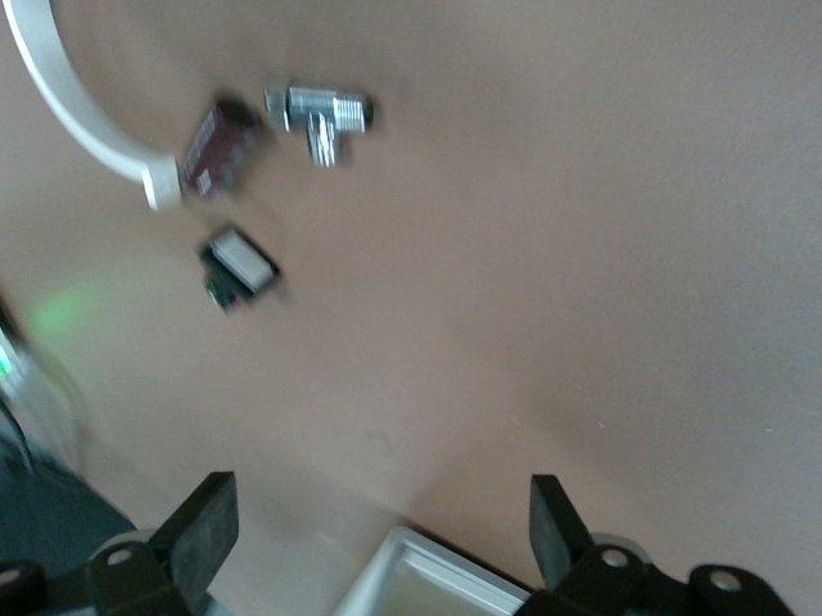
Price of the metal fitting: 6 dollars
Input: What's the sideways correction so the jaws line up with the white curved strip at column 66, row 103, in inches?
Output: left: 8.7
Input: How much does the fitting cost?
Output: The fitting costs 6 dollars.
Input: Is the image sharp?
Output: No, it's somewhat blurry.
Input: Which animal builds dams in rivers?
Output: The beaver.
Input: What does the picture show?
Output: A view past two black gripper fingers of a plain beige surface with a shiny metal T-shaped fitting, a dark reddish-brown object, a small dark object with a pale top, a curved white strip and part of a white-rimmed object.
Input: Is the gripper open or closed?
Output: It is open.
